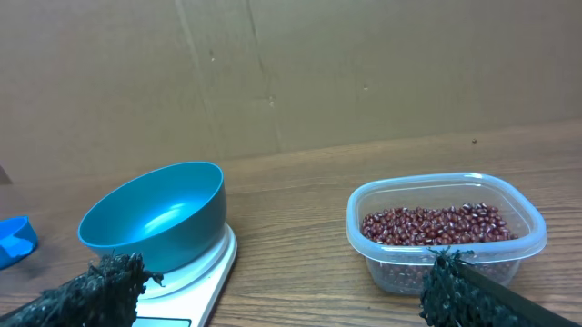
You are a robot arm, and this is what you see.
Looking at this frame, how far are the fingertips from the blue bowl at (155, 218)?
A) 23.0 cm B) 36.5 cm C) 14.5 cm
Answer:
B
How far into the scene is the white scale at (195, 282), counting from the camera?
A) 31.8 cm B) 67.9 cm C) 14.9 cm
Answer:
A
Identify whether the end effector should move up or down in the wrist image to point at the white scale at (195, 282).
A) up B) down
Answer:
B
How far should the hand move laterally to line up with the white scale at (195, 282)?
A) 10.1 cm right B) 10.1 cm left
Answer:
B
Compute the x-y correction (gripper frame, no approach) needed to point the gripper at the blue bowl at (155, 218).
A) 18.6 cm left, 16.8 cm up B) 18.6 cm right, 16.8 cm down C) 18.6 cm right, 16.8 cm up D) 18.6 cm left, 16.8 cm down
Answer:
D
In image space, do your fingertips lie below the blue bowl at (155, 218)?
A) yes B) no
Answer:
A
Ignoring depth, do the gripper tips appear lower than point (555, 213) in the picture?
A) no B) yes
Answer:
B
